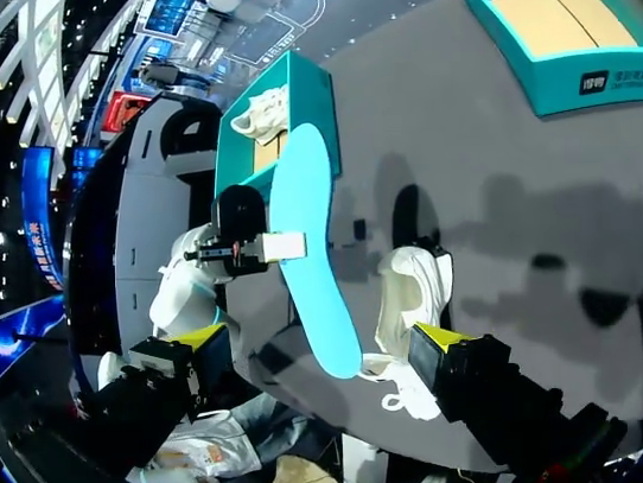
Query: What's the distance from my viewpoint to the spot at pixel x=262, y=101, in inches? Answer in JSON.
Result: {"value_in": 22.9}
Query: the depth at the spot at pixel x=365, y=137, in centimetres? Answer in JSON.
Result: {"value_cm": 48.4}
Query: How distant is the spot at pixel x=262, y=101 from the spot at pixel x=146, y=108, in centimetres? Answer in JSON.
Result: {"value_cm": 262.6}
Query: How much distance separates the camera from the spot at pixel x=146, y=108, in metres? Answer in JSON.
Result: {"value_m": 2.061}
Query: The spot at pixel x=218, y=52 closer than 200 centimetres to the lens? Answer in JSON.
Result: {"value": false}
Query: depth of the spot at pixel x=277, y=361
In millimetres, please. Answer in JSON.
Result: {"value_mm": 683}
